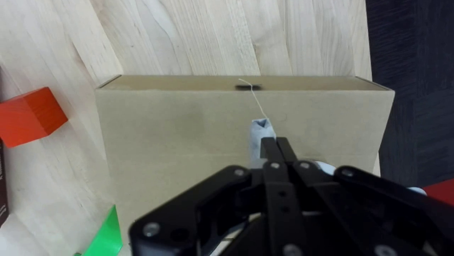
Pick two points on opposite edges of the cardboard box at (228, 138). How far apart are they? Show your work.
Actual span ≈ 32.1 cm
Edges: (108, 162), (390, 107)
Span in pixels = √((390 − 108)² + (162 − 107)²) = 287 px
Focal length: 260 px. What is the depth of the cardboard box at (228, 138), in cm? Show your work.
Depth = focal length × actual span ÷ span in pixels = 260 × 32.1 ÷ 287 = 29.1 cm
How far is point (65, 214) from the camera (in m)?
0.412
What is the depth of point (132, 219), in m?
0.324
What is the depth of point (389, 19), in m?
1.207
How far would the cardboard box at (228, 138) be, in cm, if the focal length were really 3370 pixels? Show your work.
Depth = focal length × actual span ÷ span in pixels = 3370 × 32.1 ÷ 287 = 376.9 cm
